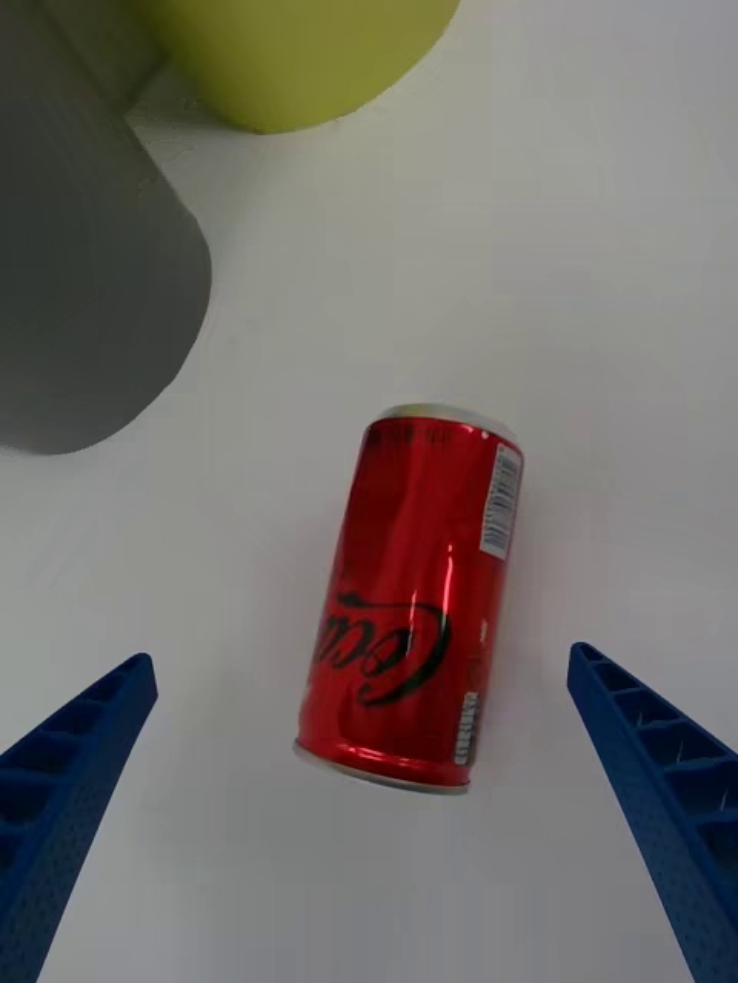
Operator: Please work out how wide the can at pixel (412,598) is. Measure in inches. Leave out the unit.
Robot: 1.9
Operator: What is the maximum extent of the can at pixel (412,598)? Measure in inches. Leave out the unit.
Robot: 4.0
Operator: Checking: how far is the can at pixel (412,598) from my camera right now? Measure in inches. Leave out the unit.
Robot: 6.3
